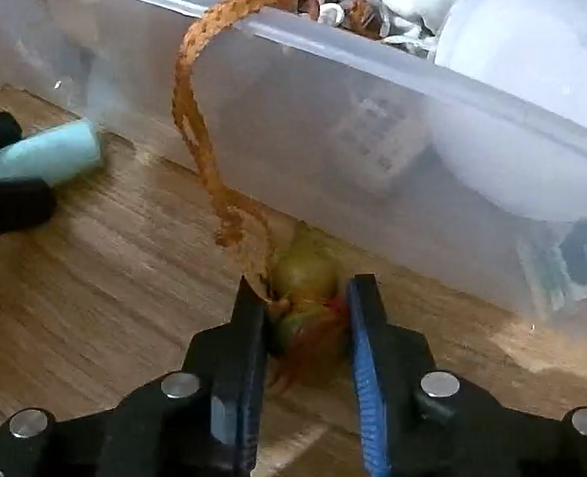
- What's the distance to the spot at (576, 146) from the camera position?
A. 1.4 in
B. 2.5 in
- B.
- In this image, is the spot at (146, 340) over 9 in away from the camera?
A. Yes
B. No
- B.
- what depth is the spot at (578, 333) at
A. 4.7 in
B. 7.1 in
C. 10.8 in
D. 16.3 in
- A.
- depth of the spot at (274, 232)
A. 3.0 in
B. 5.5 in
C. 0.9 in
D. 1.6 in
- B.
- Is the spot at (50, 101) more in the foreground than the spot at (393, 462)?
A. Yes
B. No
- B.
